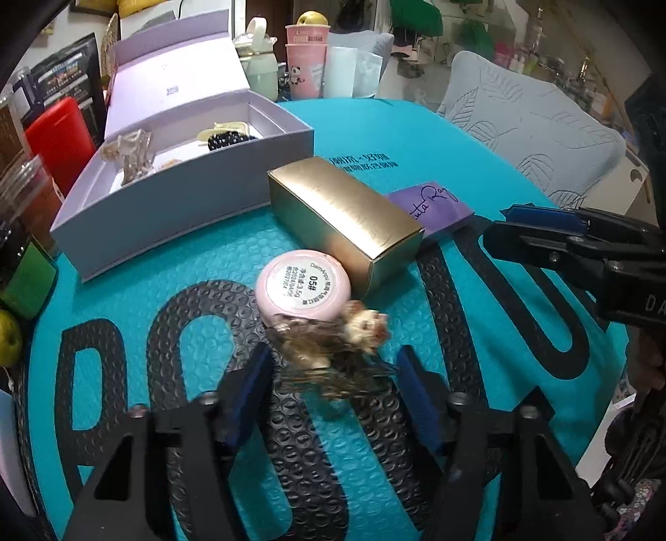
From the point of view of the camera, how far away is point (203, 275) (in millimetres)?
151

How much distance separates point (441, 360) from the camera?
12.7cm

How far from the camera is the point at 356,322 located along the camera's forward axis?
0.10 metres

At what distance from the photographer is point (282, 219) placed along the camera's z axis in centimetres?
17.1

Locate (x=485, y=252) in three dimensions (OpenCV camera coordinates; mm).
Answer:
(127, -24, 182)

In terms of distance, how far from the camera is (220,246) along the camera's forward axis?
16.6 cm

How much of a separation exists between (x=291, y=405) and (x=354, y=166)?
224mm

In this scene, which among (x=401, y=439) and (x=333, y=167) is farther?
(x=333, y=167)

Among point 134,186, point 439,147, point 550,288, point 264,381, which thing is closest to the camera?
point 264,381

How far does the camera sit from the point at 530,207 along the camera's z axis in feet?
0.41

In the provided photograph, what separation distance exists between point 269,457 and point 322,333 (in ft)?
0.21

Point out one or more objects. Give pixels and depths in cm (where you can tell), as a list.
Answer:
- open lilac box (183, 208): 15.7 cm
- gold box (346, 217): 13.3 cm
- teal mat (416, 137): 31.3 cm
- pink jar (300, 287): 12.4 cm
- clear hair clip (333, 354)

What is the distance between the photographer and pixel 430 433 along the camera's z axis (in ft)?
0.21

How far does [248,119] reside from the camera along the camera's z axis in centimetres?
30.7

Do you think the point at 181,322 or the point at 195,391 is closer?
the point at 195,391

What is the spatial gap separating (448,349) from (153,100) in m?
0.45

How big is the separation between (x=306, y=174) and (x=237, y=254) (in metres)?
0.07

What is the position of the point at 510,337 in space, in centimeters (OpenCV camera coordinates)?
(11.8, 3.7, 13.6)
